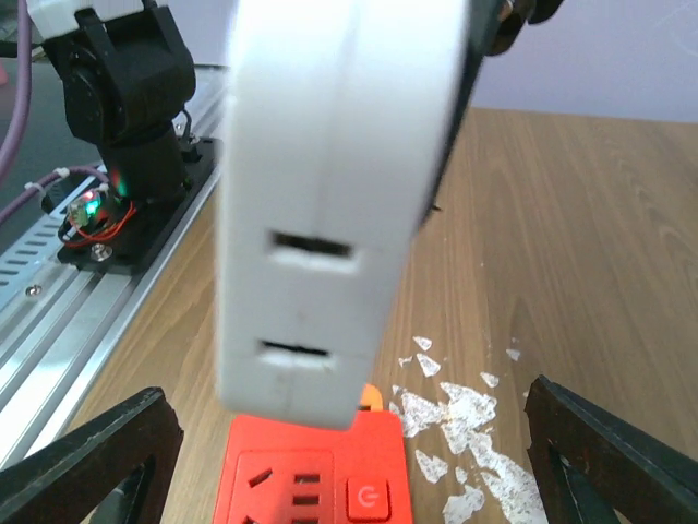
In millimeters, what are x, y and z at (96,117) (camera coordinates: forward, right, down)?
(290, -175, -101)

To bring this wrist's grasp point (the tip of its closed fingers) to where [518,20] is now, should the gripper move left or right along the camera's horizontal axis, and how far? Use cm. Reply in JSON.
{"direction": "right", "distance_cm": 4.2}

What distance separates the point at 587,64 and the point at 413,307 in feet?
1.48

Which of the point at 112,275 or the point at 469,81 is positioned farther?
the point at 112,275

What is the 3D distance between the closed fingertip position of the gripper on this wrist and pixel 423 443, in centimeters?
15.7

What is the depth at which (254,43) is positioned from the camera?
0.03m

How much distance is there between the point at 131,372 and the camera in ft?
0.85

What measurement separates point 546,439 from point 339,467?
7.2 centimetres

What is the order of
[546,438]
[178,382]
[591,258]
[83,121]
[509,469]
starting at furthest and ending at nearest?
[591,258] > [83,121] > [178,382] > [509,469] > [546,438]

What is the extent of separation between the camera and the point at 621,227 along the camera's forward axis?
0.37 m

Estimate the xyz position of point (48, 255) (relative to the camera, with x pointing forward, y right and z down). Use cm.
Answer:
(33.1, -23.7, -0.6)

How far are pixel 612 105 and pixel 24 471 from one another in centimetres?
69.1

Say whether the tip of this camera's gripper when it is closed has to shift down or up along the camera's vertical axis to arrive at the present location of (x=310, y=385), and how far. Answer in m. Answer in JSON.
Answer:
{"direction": "up", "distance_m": 0.019}

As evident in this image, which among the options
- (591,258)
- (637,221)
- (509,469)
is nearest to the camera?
(509,469)

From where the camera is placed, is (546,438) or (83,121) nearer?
(546,438)

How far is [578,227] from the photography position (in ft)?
1.22

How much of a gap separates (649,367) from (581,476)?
0.821 feet

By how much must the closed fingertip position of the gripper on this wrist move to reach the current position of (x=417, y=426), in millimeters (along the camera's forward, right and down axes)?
(144, 37, 59)

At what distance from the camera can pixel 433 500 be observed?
0.21m

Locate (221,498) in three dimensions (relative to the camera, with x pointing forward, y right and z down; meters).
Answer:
(0.128, -0.039, 0.071)

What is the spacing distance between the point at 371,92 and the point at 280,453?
13.2 cm

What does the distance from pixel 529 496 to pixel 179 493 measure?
0.18 metres

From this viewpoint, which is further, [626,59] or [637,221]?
[626,59]

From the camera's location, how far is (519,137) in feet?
1.60

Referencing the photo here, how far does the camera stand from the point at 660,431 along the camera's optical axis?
23.9 cm

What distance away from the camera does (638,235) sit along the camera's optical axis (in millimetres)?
365

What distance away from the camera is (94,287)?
31.0 centimetres
